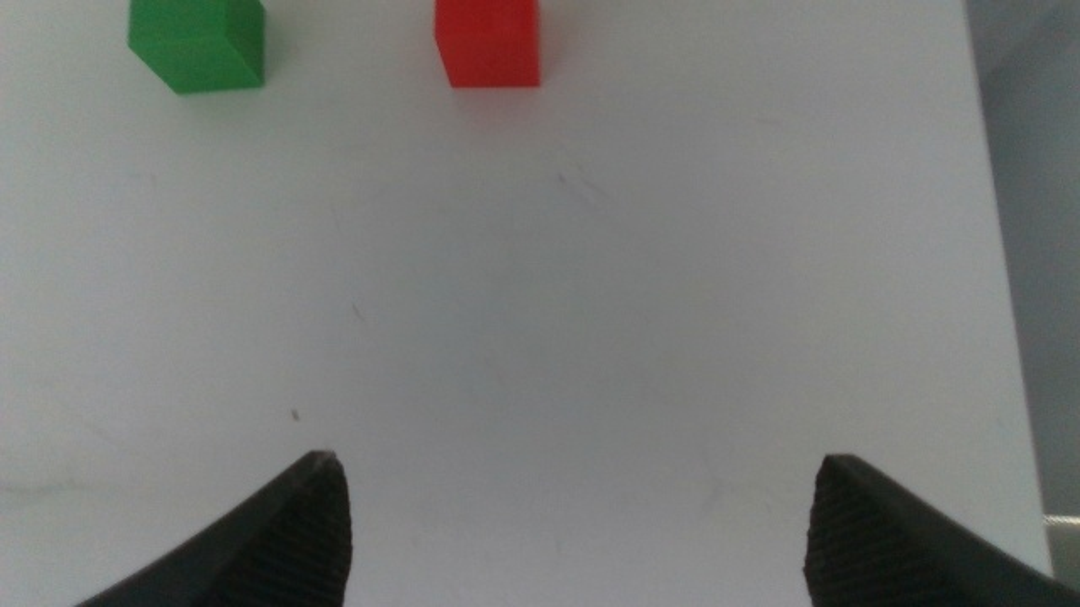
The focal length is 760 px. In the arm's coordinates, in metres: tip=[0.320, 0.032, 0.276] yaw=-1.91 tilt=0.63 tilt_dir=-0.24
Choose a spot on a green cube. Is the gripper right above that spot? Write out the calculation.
Green cube: pixel (199, 41)
Spot straight below the gripper: (594, 512)
Offset right in the image ≈ -0.197 m
Offset up in the image ≈ 0.231 m
Image right, in the arm's axes = (cos(yaw), sin(yaw)) = (cos(-1.91), sin(-1.91)) = (-0.333, -0.943)
Image up, in the arm's axes = (-sin(yaw), cos(yaw)) = (0.943, -0.333)
Move = offset right * image right + offset up * image up = -0.197 * (-0.333, -0.943) + 0.231 * (0.943, -0.333) = (0.283, 0.109) m
Goal = tip + move = (0.320, 0.032) + (0.283, 0.109) = (0.603, 0.141) m
Distance to move = sqrt(0.283^2 + 0.109^2) = 0.303 m
Lined up (within 0.02 m)? 0.303 >= 0.02, so no
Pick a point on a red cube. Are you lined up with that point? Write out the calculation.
Red cube: pixel (490, 41)
Spot straight below the gripper: (594, 512)
Offset right in the image ≈ -0.048 m
Offset up in the image ≈ 0.227 m
Image right, in the arm's axes = (cos(yaw), sin(yaw)) = (cos(-1.91), sin(-1.91)) = (-0.333, -0.943)
Image up, in the arm's axes = (-sin(yaw), cos(yaw)) = (0.943, -0.333)
Move = offset right * image right + offset up * image up = -0.048 * (-0.333, -0.943) + 0.227 * (0.943, -0.333) = (0.230, -0.030) m
Goal = tip + move = (0.320, 0.032) + (0.230, -0.030) = (0.550, 0.002) m
Distance to move = sqrt(0.230^2 + (-0.030)^2) = 0.232 m
Lined up (within 0.02 m)? 0.232 >= 0.02, so no
